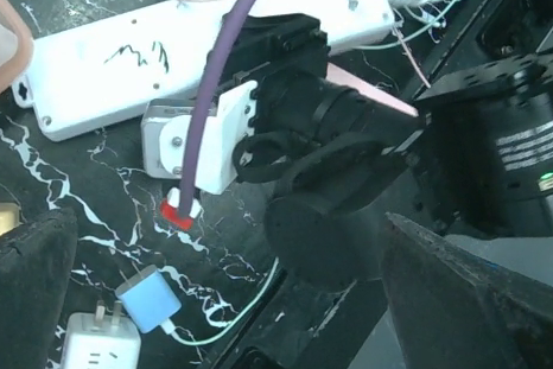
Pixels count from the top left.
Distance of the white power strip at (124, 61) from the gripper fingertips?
My estimate: 11.3 inches.

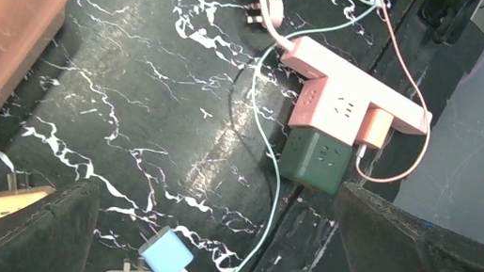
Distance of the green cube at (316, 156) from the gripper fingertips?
My estimate: 11.7 inches.

